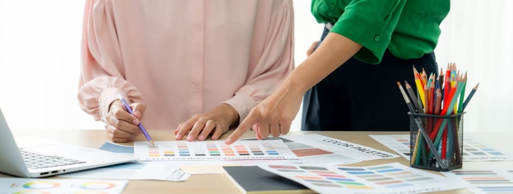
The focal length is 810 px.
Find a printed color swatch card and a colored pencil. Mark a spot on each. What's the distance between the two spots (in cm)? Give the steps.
Printed color swatch card: pixel (212, 150), depth: about 150.2 cm
Colored pencil: pixel (419, 85), depth: about 136.6 cm
Difference across the image: about 37.6 cm
Depth difference = 150.2 - 136.6 = 13.6 cm
Straight-line distance = sqrt(difference across the image^2 + depth difference^2) = sqrt(37.6^2 + 13.6^2) = 40.0 cm
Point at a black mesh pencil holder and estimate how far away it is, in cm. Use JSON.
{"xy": [436, 141], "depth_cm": 134.3}
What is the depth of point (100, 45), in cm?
184.2
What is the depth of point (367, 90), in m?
1.837
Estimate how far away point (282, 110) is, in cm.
147.9
